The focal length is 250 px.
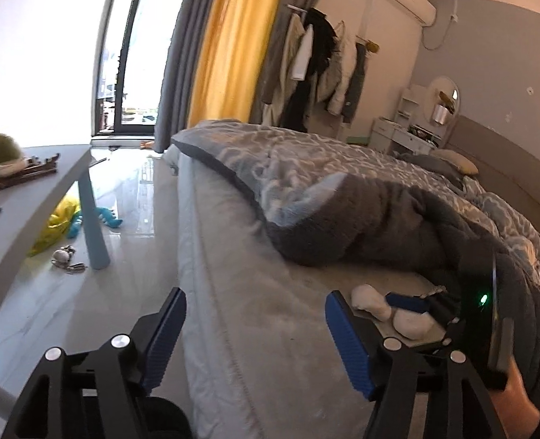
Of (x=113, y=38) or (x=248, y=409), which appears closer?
(x=248, y=409)

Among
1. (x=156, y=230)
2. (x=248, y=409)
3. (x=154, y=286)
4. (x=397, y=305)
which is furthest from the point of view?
(x=156, y=230)

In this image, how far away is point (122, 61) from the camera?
1.483 m

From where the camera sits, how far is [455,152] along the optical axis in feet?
5.125

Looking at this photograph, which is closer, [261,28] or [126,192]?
[126,192]

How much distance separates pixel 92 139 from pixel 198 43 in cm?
119.5

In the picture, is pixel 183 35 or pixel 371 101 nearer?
pixel 183 35

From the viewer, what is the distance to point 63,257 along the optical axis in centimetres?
69.7

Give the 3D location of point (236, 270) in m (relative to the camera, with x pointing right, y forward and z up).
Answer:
(-0.047, 0.345, -0.072)

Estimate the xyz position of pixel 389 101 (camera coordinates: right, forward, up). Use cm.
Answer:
(124.9, 216.2, 122.8)

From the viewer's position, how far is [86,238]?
0.693 m

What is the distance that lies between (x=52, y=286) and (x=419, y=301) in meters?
1.022

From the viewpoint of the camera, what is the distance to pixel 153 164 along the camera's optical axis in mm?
1593

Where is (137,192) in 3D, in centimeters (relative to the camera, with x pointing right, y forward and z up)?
(-73.6, 124.3, 15.9)

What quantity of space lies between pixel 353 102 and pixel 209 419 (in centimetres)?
211.3

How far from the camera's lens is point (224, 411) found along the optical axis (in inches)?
8.09

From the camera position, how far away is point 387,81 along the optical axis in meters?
2.034

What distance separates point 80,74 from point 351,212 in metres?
2.008

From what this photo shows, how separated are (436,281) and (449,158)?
1.435m

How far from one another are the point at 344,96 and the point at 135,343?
6.919 ft

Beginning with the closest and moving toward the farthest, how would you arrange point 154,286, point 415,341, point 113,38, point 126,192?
point 415,341
point 154,286
point 126,192
point 113,38

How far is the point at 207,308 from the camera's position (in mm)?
306

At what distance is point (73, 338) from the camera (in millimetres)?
502
